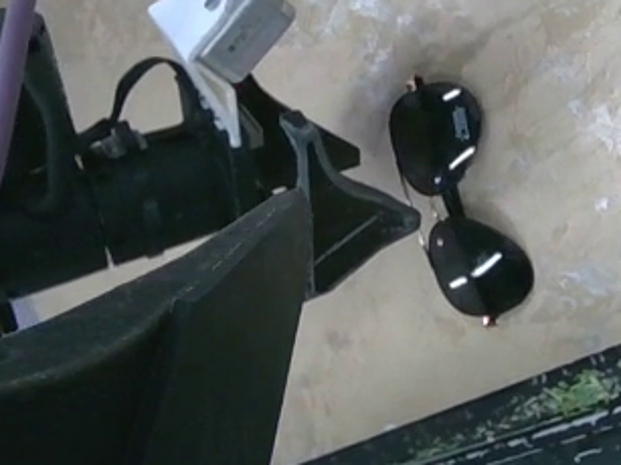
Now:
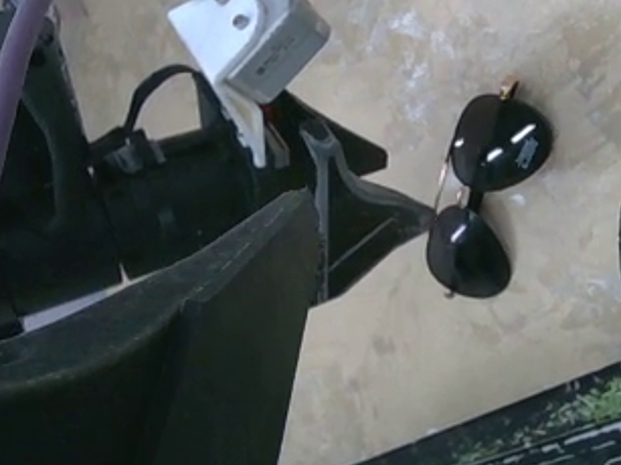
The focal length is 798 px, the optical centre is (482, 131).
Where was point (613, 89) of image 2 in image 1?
[594, 78]
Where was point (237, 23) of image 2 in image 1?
[208, 5]
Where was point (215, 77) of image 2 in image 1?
[188, 57]
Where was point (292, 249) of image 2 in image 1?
on the gripper
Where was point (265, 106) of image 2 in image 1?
[238, 85]
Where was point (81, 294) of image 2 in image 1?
moved
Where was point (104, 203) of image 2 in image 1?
moved
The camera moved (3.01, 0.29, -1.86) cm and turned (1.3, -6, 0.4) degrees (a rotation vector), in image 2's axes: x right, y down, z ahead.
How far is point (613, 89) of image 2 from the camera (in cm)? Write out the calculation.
Same point in image 1: (594, 78)
Lens distortion: small
Without the rotation = (594, 78) rotated by (-1.3, 6, -0.4) degrees = (680, 94)
Parallax in x = 680 - 613 = 67 px
Pixels from centre = 680 - 482 = 198 px
Depth = (focal length × move right - pixels from centre × move ahead) / parallax = (798 × 3.01 - 198 × (-1.86)) / 67 = (2401.98 - (-368.28)) / 67 = 2770.26 / 67 = 41.3 cm
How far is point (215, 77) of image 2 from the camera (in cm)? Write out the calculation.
Same point in image 1: (188, 57)
Lens distortion: small
Without the rotation = (188, 57) rotated by (-1.3, 6, -0.4) degrees = (280, 79)
Parallax in x = 280 - 215 = 65 px
Pixels from centre = 280 - 482 = -202 px
Depth = (focal length × move right - pixels from centre × move ahead) / parallax = (798 × 3.01 - (-202) × (-1.86)) / 65 = (2401.98 - 375.72) / 65 = 2026.26 / 65 = 31.2 cm
